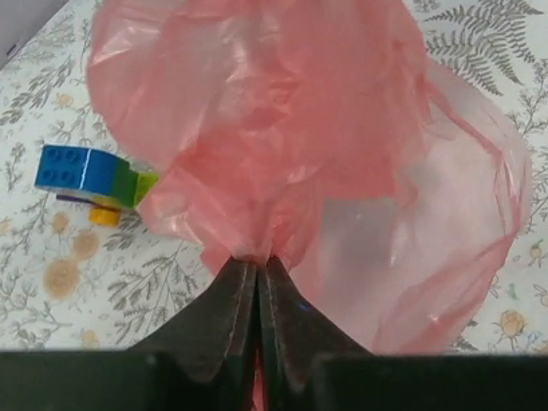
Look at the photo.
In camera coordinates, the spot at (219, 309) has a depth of 9.6 cm.
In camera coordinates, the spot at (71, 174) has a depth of 37.6 cm.
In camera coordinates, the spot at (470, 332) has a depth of 40.8 cm.
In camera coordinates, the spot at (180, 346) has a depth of 7.9 cm.
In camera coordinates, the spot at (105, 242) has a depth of 50.3 cm.
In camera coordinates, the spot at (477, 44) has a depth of 45.4 cm.
